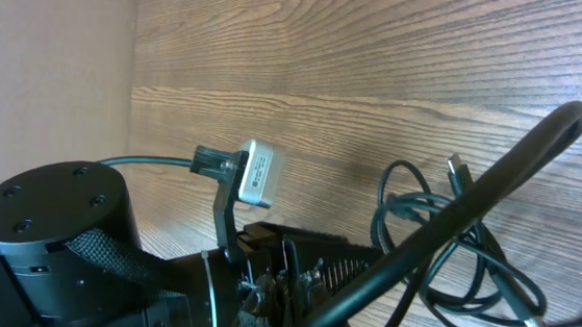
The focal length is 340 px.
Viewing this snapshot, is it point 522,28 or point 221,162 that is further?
point 522,28

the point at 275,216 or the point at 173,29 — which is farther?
the point at 173,29

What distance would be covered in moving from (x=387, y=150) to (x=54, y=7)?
0.714 meters

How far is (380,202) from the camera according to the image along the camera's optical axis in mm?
349

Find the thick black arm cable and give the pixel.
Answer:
[467,214]

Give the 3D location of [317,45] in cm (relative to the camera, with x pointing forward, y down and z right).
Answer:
(41.4, -14.4, 3.2)

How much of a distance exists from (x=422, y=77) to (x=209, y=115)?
1.179ft

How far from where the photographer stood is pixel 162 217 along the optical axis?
2.235 feet

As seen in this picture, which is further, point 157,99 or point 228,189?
point 157,99

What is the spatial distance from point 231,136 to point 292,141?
0.129 metres

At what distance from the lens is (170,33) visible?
669 mm

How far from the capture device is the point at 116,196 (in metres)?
0.155

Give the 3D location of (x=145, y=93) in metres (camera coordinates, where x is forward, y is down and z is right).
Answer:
(0.741, -0.152, -0.316)

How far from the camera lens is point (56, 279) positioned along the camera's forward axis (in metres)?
0.142

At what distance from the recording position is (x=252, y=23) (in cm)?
49.7

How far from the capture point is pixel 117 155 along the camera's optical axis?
799mm

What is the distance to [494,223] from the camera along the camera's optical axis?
280 mm

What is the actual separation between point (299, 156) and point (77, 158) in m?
0.571
